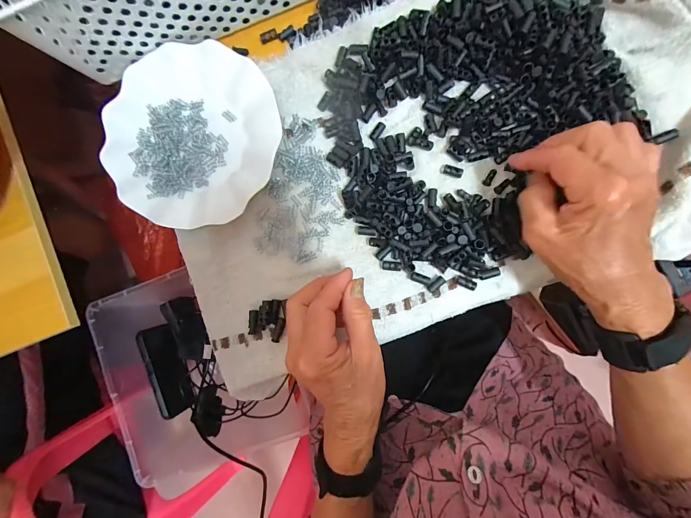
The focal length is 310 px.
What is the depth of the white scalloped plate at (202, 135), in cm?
32.1
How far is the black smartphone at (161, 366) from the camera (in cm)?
58.3
